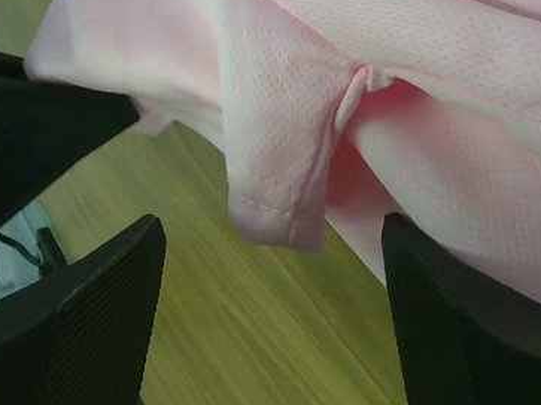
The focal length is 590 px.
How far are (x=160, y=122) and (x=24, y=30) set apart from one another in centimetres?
25.4

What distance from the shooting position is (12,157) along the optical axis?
200 millimetres

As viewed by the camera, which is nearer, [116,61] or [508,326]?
[508,326]

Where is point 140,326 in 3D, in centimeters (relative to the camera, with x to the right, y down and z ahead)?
(-2.8, 2.6, 13.0)

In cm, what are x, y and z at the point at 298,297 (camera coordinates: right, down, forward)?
(1.0, 3.1, 20.0)

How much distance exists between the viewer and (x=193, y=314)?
28.3 cm

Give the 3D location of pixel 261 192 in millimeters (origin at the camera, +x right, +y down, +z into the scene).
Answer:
(-2, -2, 139)

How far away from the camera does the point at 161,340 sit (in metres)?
0.33

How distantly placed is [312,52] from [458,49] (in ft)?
0.11

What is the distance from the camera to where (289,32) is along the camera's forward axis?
131 millimetres

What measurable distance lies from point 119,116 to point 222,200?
0.160 feet

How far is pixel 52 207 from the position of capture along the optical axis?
470mm

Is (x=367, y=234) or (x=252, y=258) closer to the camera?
(x=367, y=234)

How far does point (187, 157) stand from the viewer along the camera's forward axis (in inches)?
9.54

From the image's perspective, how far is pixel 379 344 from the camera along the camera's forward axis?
0.559 ft

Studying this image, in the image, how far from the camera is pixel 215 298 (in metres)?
0.26

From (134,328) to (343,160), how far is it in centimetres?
6.4

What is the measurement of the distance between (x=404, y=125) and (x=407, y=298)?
0.04 meters

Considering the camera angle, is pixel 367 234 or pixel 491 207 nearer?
pixel 491 207

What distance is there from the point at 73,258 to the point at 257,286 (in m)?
0.28

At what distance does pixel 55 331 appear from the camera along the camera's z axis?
8.6 cm

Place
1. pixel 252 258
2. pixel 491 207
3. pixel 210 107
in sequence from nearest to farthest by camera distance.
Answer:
1. pixel 491 207
2. pixel 210 107
3. pixel 252 258

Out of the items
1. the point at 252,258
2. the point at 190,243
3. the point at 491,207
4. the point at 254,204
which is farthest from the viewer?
the point at 190,243
